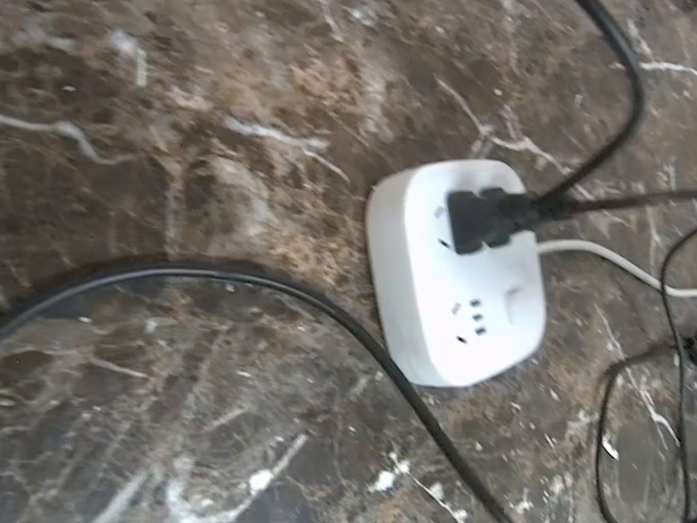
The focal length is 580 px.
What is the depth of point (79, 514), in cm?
17.4
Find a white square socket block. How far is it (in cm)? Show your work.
Location: (461, 308)
Edges: (437, 163), (476, 383)
Apparent span = √((476 − 437)² + (383 − 163)²) = 223 px
Physical span ≈ 9.6 cm
Distance = focal length × physical span / apparent span = 580 × 9.6 / 223 = 25.0 cm
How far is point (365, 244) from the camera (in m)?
0.266
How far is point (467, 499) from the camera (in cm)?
30.0
